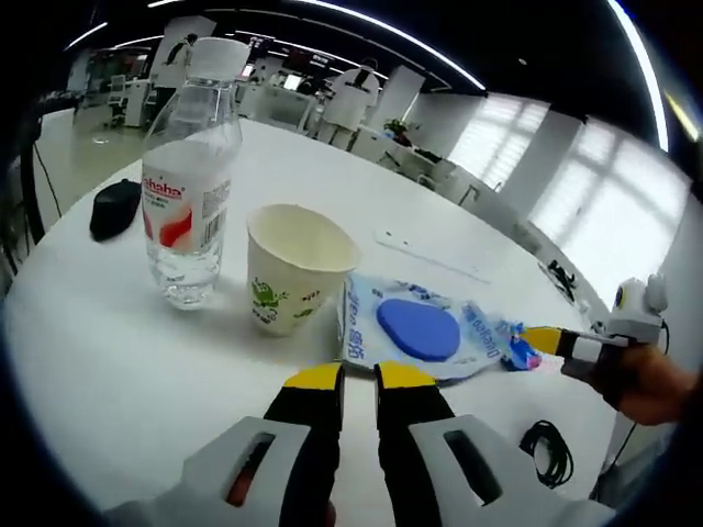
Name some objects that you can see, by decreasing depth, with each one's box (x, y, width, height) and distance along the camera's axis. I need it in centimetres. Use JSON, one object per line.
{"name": "green potted plant", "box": [383, 119, 27, 26], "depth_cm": 319.7}
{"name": "office chair", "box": [416, 159, 41, 32], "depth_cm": 297.6}
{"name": "clear plastic ruler", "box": [375, 228, 116, 56], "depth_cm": 38.7}
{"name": "blue white plastic packet", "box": [495, 321, 48, 49], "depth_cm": 28.3}
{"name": "blue white plastic packet", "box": [337, 272, 179, 108], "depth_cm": 24.4}
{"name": "blue oval object", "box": [377, 299, 83, 63], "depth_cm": 22.5}
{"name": "white paper cup", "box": [247, 204, 113, 132], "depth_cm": 17.3}
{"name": "clear plastic water bottle", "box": [142, 37, 107, 272], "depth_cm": 7.8}

